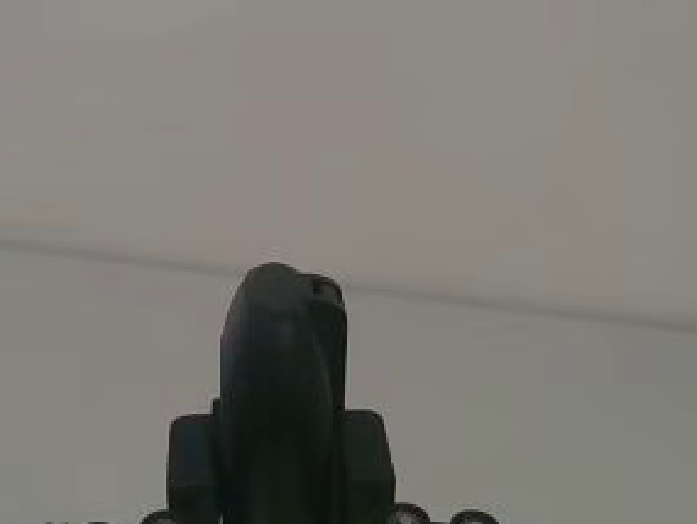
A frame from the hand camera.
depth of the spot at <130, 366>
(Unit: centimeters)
Around 45.0 cm
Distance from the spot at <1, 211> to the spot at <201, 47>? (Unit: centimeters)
Around 17.4 cm
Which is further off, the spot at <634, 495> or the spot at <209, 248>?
The spot at <209, 248>
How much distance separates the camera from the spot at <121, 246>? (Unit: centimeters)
Around 58.0 cm
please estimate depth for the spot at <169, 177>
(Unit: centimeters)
Around 56.9 cm
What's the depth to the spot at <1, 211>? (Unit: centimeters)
Around 58.8 cm
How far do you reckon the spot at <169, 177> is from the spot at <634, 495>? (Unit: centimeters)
Around 31.7 cm
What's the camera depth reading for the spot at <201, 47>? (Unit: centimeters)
Around 52.7 cm
